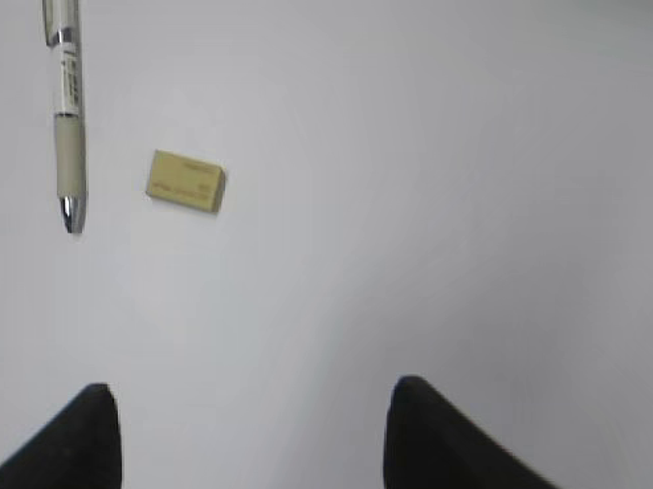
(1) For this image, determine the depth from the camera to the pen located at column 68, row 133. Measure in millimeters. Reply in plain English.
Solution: About 301 millimeters from the camera.
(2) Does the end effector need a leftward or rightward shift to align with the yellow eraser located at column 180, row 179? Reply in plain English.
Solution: For the yellow eraser located at column 180, row 179, it's left.
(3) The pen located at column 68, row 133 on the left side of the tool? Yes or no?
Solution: yes
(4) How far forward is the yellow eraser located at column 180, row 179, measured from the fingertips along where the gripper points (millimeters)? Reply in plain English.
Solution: Estimated 193 millimeters.
